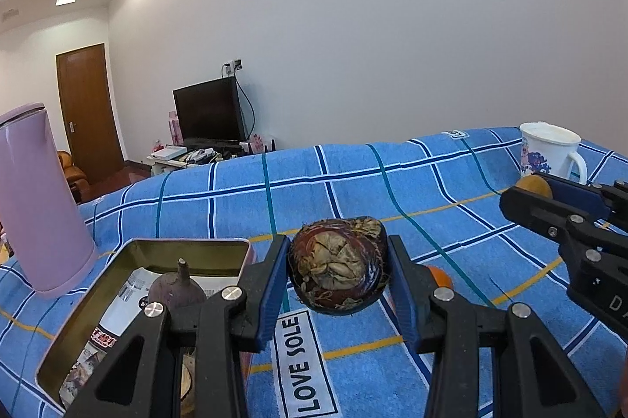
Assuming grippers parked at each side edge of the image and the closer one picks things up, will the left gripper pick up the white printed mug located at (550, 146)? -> No
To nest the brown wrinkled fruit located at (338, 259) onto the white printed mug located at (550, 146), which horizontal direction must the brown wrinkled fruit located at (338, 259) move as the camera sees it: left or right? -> Right
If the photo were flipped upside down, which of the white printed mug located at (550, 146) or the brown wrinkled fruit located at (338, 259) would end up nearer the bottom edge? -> The white printed mug
